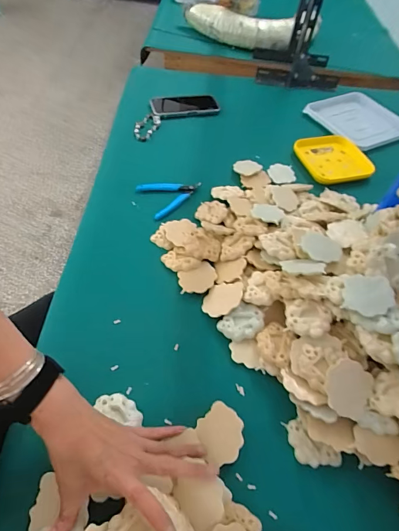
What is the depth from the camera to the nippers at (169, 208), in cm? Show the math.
Edge pixels: (135, 189), (197, 189)
Actual size across the line of sight ≈ 12.0 cm
Size in pixels = 197 - 135 = 62 px
Focal length ≈ 340 px
Depth = focal length * actual size / size in pixels = 340 * 12.0 / 62 = 65.8 cm
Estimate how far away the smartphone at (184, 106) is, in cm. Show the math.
Edge pixels: (150, 109), (218, 105)
Actual size across the line of sight ≈ 17.7 cm
Size in pixels = sqrt((218 - 150)^2 + (109 - 105)^2) = 68 px
Depth = focal length * actual size / size in pixels = 340 * 17.7 / 68 = 88.5 cm
